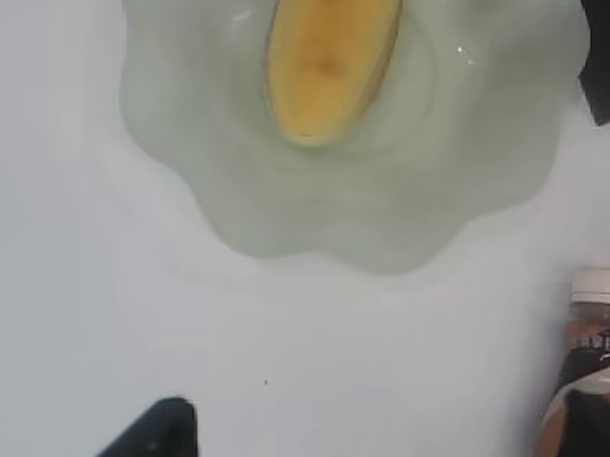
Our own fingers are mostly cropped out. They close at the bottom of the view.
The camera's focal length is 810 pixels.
The separation between the fingertips and the bread measures 0.274 m.
Aligning the TCP with the white cap requires a shift to the right.
Along the gripper's pointing direction, the white cap lies ahead of the fingertips by 0.250 m.
